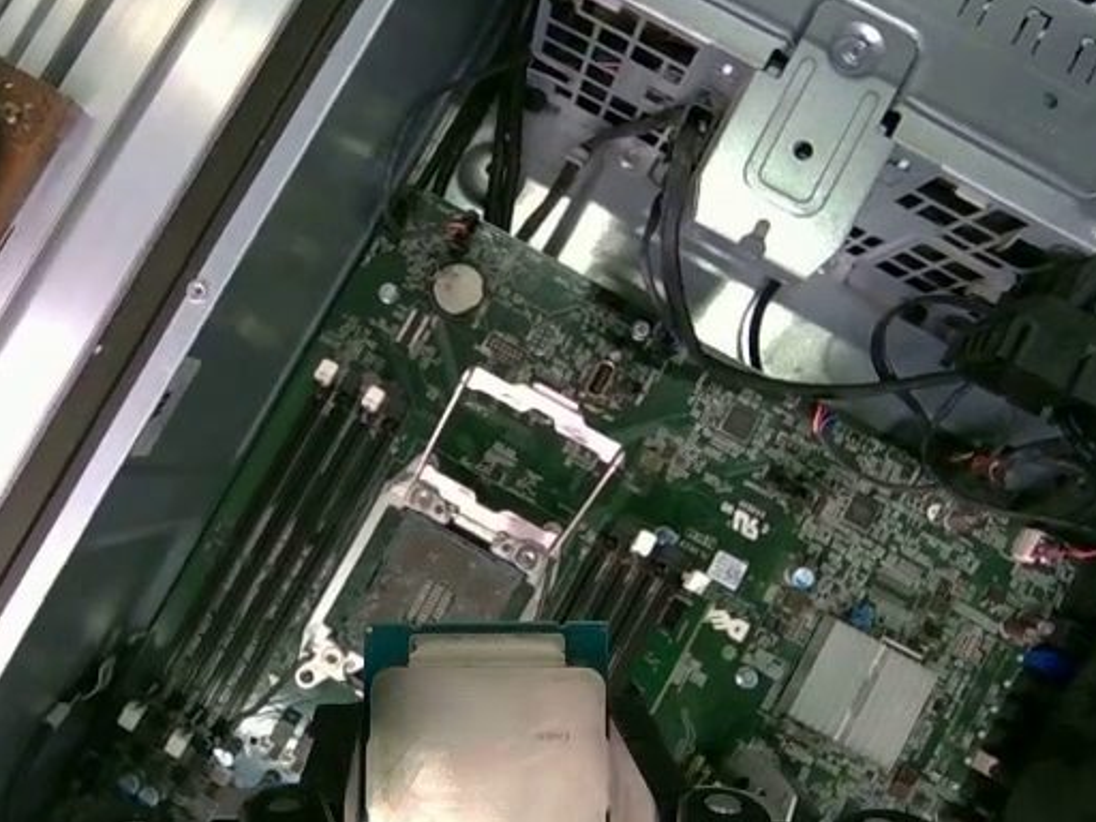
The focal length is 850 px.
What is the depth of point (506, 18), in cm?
33.6
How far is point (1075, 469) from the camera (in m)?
0.317
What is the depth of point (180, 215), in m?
0.189
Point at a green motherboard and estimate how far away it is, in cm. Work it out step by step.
Location: (823, 630)
Opposite edges: (253, 443), (941, 814)
Span in pixels = sqrt((941 - 253)**2 + (814 - 443)**2) = 782 px
Actual span ~ 30.0 cm
Distance from the camera = focal length * actual span / span in pixels = 850 * 30.0 / 782 = 32.6 cm
